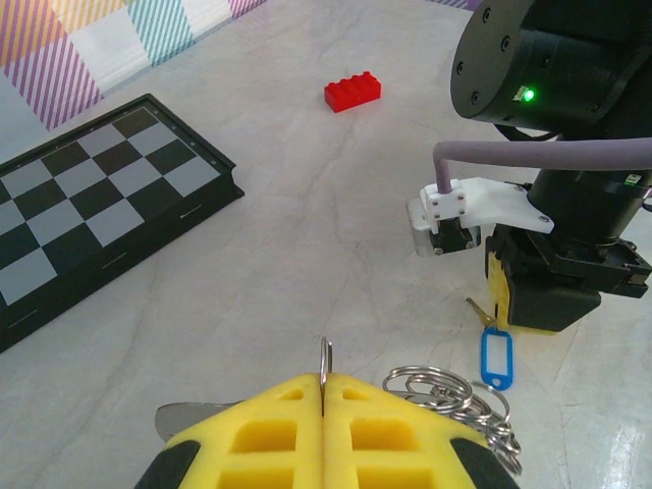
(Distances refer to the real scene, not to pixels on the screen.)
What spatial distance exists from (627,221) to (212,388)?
29.2 centimetres

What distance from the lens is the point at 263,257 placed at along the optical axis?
36.8cm

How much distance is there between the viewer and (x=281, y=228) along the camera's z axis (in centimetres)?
38.7

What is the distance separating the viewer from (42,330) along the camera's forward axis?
337 mm

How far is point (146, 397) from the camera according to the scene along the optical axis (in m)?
0.298

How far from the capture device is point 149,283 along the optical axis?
0.359 m

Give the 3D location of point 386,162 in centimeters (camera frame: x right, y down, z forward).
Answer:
(7.2, -9.0, 43.1)

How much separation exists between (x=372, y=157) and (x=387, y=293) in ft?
0.557

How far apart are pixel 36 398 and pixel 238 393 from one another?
157 millimetres

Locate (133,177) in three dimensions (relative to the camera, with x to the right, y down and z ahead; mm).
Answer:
(-179, -66, 383)

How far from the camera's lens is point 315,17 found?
641 millimetres

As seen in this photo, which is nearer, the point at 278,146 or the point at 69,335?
the point at 69,335

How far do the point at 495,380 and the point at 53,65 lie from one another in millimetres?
598

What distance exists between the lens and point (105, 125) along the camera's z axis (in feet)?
1.434

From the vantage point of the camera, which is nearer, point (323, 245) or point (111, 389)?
point (111, 389)

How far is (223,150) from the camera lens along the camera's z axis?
18.12 inches

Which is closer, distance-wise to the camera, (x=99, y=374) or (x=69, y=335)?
(x=99, y=374)

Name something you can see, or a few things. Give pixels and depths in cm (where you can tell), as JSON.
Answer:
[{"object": "table", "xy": [306, 255], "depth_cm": 36.6}, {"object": "red brick", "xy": [352, 92], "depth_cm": 48.2}, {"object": "keyring", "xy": [326, 357]}]
